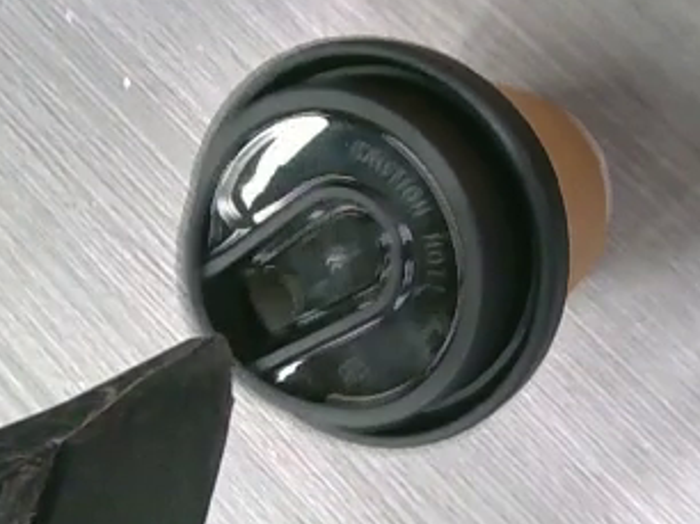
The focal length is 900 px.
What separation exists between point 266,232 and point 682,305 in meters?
0.13

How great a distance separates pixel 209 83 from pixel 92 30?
0.179 ft

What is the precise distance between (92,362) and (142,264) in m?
0.05

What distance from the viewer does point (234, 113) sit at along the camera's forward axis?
191 mm

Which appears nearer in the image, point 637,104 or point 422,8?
point 637,104

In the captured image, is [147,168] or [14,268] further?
[14,268]

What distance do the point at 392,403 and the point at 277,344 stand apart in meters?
0.03

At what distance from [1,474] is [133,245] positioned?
0.27 meters

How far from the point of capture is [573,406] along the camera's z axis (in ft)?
0.89

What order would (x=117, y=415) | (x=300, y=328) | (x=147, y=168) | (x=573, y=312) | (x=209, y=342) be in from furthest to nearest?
(x=147, y=168) > (x=573, y=312) > (x=300, y=328) > (x=209, y=342) > (x=117, y=415)

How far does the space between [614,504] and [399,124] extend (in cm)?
16.2

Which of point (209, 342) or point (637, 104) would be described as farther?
point (637, 104)

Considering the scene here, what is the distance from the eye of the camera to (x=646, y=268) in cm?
25.2

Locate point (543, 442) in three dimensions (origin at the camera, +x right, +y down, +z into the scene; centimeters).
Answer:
(6.1, 5.8, 28.0)

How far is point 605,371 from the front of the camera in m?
0.26

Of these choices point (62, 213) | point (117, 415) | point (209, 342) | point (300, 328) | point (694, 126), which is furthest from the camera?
point (62, 213)

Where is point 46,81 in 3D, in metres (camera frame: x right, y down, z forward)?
(-0.113, -0.068, 0.359)

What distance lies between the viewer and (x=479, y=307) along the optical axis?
0.17m

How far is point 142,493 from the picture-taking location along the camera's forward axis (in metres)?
0.12

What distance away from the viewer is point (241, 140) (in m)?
0.19

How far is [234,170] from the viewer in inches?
7.42

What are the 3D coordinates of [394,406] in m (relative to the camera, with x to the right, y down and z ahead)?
(0.009, 0.029, 0.179)

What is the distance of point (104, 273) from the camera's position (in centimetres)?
36.4
